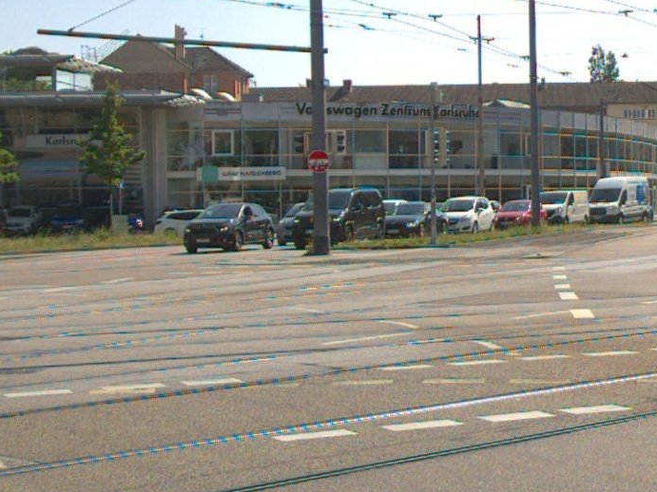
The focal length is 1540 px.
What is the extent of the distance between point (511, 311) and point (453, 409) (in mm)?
9302

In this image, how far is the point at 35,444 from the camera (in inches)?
382

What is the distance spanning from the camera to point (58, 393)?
12.3 metres

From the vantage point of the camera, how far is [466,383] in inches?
474

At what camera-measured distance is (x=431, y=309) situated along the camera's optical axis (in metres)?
20.8

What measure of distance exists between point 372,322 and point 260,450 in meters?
9.51

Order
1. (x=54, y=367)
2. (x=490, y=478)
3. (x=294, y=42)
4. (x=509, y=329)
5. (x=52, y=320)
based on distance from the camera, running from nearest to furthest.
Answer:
(x=490, y=478)
(x=54, y=367)
(x=509, y=329)
(x=52, y=320)
(x=294, y=42)

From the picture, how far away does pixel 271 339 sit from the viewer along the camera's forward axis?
16671 millimetres

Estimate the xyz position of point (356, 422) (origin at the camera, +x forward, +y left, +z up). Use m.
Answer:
(10.48, -0.19, -1.13)

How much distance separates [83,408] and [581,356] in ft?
15.5

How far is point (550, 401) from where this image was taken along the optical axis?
1085 cm

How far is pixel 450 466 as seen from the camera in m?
8.28

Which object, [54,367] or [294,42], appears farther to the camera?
[294,42]

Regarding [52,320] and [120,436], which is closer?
[120,436]

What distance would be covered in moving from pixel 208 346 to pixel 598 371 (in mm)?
4905

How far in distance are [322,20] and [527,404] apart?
31.9m

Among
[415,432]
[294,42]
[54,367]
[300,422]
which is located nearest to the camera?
[415,432]

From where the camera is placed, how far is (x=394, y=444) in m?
9.16

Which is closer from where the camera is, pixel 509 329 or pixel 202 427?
pixel 202 427

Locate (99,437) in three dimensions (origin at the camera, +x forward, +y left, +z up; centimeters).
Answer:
(982, 139, -112)

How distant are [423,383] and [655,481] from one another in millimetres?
4325

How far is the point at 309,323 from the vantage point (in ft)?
61.5

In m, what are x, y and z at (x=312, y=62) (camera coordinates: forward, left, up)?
(41.87, 0.43, 4.75)
